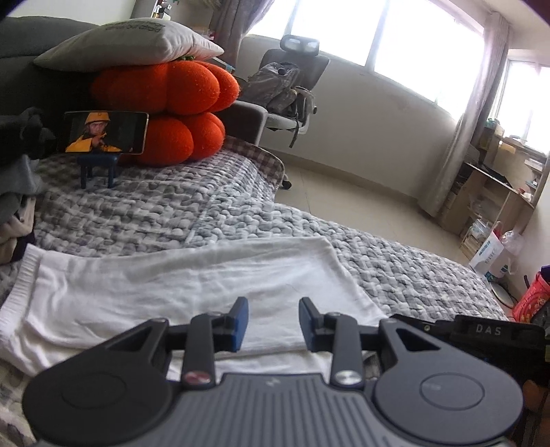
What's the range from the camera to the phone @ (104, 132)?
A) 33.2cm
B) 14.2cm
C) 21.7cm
A) 33.2cm
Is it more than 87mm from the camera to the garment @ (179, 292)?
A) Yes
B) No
A) Yes
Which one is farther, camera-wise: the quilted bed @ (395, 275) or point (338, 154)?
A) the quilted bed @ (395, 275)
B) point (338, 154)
B) point (338, 154)
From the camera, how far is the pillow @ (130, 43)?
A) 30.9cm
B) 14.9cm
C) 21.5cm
A) 30.9cm
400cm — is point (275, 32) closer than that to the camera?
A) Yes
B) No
A) Yes
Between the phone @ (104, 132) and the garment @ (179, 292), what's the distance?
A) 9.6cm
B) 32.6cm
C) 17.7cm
B) 32.6cm
